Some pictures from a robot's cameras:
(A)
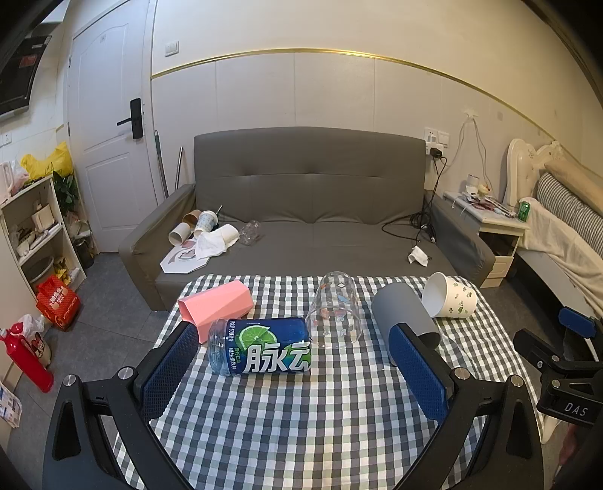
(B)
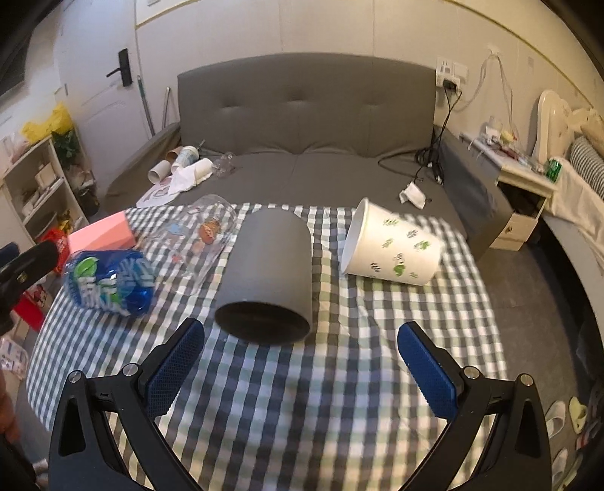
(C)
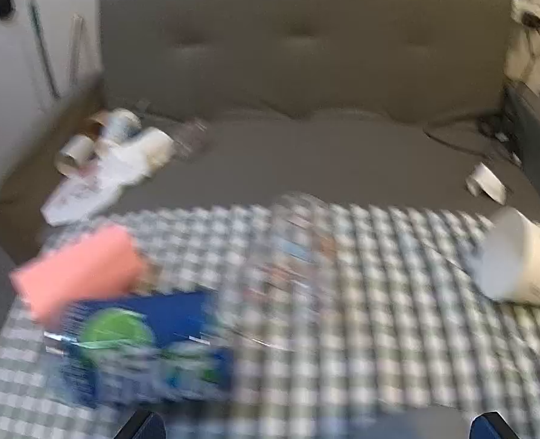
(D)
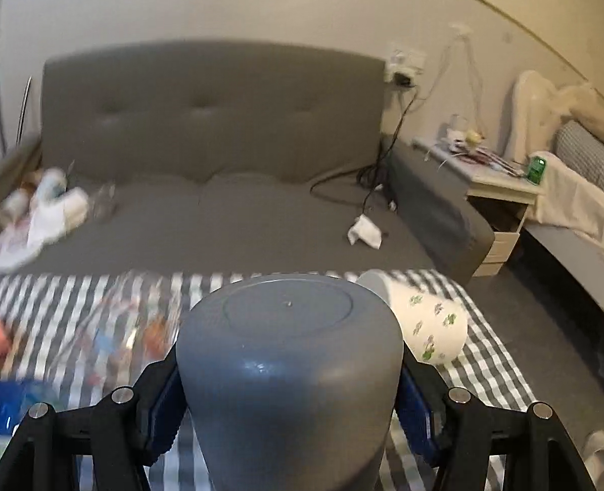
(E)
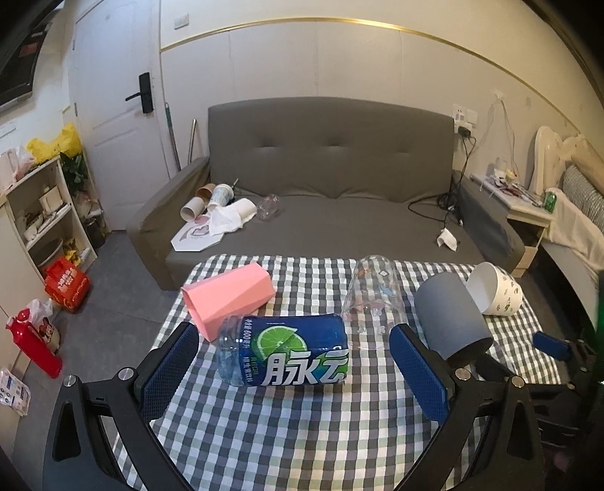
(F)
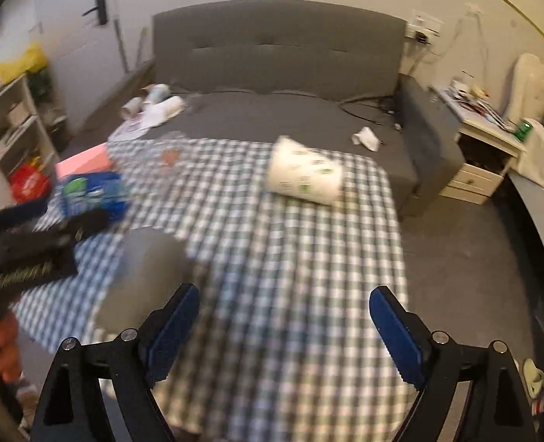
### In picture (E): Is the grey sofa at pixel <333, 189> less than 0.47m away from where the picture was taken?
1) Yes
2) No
2) No

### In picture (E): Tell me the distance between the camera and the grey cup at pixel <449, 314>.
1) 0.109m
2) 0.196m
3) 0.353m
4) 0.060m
2) 0.196m

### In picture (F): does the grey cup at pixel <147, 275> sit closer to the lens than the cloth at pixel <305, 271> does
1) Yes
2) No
1) Yes

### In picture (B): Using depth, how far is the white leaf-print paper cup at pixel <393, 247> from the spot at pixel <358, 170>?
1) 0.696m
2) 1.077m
1) 0.696m

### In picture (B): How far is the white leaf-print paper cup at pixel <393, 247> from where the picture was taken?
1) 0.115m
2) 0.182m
2) 0.182m

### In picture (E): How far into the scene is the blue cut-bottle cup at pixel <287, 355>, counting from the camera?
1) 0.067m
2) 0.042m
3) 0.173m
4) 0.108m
3) 0.173m

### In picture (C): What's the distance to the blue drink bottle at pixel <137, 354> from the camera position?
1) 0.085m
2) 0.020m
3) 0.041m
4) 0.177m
4) 0.177m

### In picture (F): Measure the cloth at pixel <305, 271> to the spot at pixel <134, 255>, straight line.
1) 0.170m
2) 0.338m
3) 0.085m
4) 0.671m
1) 0.170m

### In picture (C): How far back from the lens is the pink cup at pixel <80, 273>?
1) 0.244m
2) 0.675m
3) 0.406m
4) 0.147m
1) 0.244m

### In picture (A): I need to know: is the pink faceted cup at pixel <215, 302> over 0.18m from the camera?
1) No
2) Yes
2) Yes

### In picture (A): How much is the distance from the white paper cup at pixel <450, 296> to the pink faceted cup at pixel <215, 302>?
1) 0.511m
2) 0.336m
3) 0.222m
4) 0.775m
2) 0.336m

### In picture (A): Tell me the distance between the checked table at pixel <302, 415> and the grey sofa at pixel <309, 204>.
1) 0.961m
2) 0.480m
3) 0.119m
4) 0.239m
1) 0.961m

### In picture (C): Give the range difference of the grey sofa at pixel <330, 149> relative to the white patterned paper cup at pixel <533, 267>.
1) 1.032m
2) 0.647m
2) 0.647m

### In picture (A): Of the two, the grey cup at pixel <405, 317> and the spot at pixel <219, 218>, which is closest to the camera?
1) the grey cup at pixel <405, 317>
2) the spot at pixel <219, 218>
1) the grey cup at pixel <405, 317>

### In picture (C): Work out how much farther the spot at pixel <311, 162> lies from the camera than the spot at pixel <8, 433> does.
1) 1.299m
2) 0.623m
2) 0.623m

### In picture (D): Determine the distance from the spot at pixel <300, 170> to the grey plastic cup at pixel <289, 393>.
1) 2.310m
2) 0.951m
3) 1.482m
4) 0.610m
2) 0.951m

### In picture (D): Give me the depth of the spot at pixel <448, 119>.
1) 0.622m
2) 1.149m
2) 1.149m

